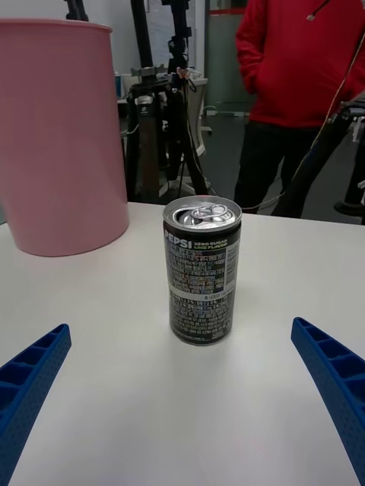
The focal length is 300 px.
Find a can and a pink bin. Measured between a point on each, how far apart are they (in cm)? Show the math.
Can: pixel (201, 281), depth ≈ 19.5 cm
Pink bin: pixel (61, 137), depth ≈ 27.9 cm
Difference across the image ≈ 17.7 cm
Depth difference = 27.9 − 19.5 = 8.4 cm
Distance = √(difference across the image² + depth difference²) = √(17.7² + 8.4²) = 19.6 cm
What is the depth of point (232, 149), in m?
3.820
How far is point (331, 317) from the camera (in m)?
0.250
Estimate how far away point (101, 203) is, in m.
0.334
